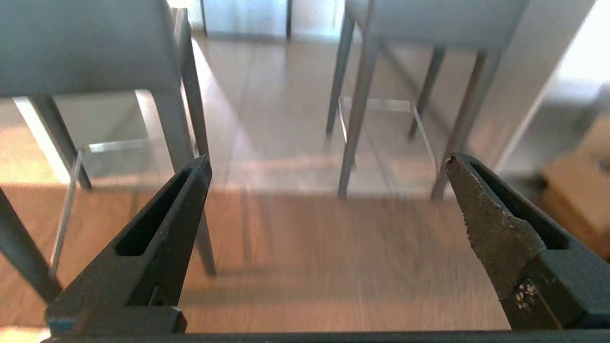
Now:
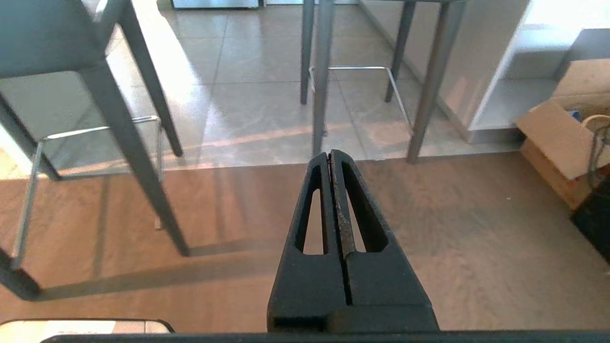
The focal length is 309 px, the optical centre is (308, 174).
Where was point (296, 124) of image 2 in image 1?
[321, 153]
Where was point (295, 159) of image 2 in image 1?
[321, 187]
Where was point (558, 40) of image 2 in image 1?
[579, 95]
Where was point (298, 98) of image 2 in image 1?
[323, 127]
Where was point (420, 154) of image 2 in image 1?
[444, 194]
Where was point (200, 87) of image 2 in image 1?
[228, 110]
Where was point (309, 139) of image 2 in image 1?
[337, 168]
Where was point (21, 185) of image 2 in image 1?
[54, 191]
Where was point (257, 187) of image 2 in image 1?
[283, 212]
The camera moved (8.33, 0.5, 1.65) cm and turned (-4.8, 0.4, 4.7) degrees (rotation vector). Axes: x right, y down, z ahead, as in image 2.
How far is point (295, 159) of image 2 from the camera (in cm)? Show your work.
Match in image 1: (321, 187)
Lens distortion: small
With the camera's turn undone = (321, 187) rotated by (4.8, -0.4, -4.7) degrees = (319, 160)
Parallax in x = 319 - 295 = 24 px
Pixels from centre = 319 - 308 = 11 px
Depth = (focal length · move right - pixels from centre · move ahead) / parallax = (309 · 8.33 - 11 · 1.65) / 24 = (2573.97 - 18.15) / 24 = 2555.82 / 24 = 106.5 cm
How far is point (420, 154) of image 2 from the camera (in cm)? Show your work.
Match in image 1: (444, 194)
Lens distortion: small
With the camera's turn undone = (444, 194) rotated by (4.8, -0.4, -4.7) degrees = (441, 157)
Parallax in x = 441 - 420 = 21 px
Pixels from centre = 441 - 308 = 133 px
Depth = (focal length · move right - pixels from centre · move ahead) / parallax = (309 · 8.33 - 133 · 1.65) / 21 = (2573.97 - 219.45) / 21 = 2354.52 / 21 = 112.1 cm
